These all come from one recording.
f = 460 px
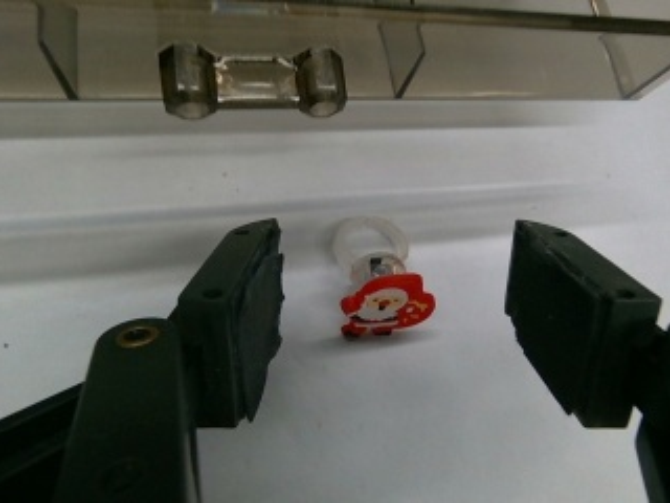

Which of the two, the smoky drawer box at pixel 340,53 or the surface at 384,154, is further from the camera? the surface at 384,154
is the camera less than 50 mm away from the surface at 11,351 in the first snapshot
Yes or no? no
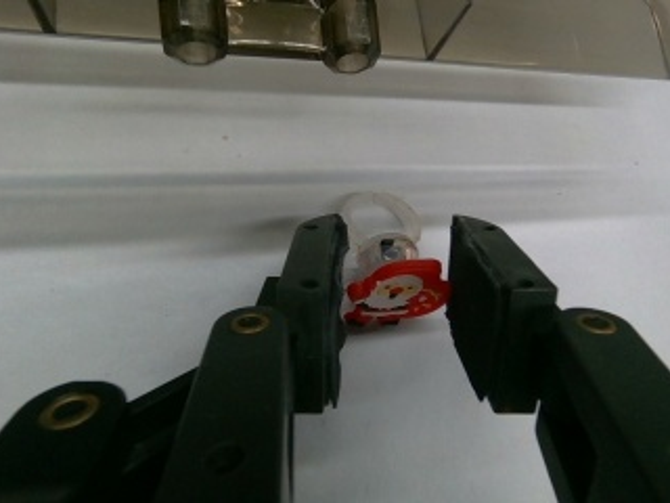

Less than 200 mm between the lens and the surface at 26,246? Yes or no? yes
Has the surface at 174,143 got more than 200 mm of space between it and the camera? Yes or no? no
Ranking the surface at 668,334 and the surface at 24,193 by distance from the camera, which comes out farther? the surface at 668,334
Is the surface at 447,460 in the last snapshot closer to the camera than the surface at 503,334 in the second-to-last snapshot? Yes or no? yes
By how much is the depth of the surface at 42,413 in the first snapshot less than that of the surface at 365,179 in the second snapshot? 56 mm
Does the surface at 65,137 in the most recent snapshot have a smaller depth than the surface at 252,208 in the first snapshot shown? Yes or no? yes
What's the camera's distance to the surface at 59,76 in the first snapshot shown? 88 mm
